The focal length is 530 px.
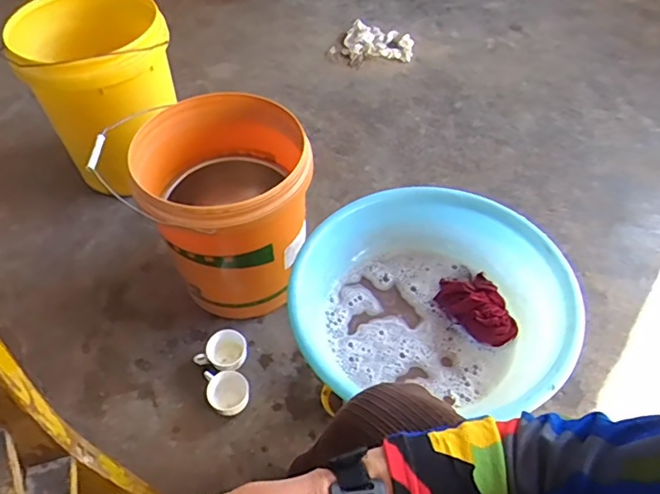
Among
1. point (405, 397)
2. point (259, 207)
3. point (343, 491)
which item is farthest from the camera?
point (259, 207)

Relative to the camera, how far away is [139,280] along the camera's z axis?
3.692 feet

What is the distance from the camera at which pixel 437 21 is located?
1840 mm

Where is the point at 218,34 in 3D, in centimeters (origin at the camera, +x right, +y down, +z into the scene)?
(-35.4, -67.6, 167.3)

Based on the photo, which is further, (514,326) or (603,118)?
(603,118)

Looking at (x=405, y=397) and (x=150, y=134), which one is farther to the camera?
(x=150, y=134)

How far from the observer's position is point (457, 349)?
0.71 m

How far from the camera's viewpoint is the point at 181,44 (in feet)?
5.48

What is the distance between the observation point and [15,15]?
1140 millimetres

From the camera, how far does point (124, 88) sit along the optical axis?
1061mm

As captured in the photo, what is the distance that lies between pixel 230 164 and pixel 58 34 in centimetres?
53.4

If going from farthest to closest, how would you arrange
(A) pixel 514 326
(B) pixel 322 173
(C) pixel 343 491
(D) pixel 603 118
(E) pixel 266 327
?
1. (D) pixel 603 118
2. (B) pixel 322 173
3. (E) pixel 266 327
4. (A) pixel 514 326
5. (C) pixel 343 491

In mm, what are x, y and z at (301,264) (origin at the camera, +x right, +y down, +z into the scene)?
(-39, 24, 711)

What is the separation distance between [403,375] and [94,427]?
575mm

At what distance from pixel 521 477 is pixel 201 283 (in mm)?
750

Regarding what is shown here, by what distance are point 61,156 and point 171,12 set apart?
710mm

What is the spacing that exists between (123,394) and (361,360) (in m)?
0.51

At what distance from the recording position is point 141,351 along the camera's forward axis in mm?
1012

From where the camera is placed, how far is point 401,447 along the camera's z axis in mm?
363

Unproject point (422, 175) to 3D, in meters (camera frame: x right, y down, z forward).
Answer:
(0.233, -0.181, 1.328)

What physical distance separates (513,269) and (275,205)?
0.36 m

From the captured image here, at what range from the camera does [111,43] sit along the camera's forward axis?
1.19m

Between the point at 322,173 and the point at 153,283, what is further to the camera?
the point at 322,173
